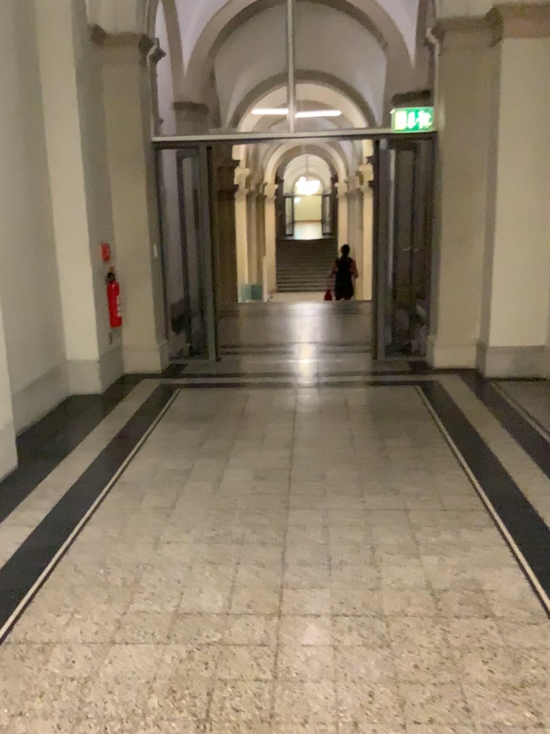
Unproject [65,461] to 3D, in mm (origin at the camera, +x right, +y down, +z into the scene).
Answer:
(-1289, 584, 4545)

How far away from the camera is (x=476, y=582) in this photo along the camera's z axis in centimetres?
302

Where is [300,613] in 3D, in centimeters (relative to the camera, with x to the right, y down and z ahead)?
(10, 94, 282)

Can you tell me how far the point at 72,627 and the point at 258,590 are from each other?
74 centimetres

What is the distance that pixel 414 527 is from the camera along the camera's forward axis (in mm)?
3538

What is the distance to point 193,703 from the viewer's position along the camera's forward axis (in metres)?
2.32

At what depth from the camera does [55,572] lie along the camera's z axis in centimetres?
316

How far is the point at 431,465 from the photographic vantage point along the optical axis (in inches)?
171

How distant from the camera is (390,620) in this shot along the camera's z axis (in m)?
2.76

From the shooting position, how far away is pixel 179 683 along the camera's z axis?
242 centimetres

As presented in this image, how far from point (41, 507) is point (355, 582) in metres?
1.77

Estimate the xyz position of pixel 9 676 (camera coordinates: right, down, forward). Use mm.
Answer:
(-887, 1035, 2468)

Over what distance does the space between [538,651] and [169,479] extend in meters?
2.27

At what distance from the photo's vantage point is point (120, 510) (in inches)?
150

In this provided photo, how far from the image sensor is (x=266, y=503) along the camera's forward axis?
3869 millimetres
